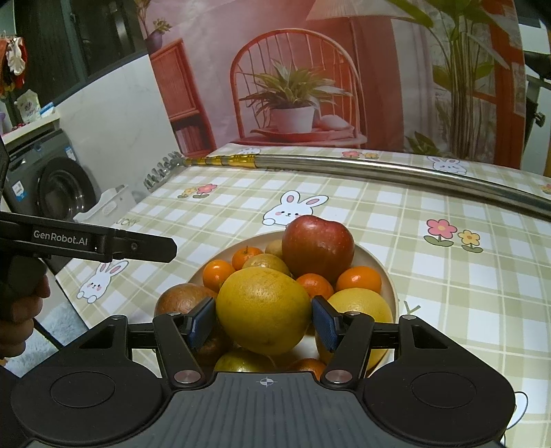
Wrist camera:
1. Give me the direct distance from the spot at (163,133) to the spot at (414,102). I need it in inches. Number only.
49.9
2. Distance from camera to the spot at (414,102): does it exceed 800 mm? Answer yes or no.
no
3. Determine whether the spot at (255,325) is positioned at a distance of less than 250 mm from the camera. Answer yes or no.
yes
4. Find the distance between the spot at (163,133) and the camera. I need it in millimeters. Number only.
1301
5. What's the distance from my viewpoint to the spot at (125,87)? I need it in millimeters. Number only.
1102
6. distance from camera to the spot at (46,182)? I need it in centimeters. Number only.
93.7
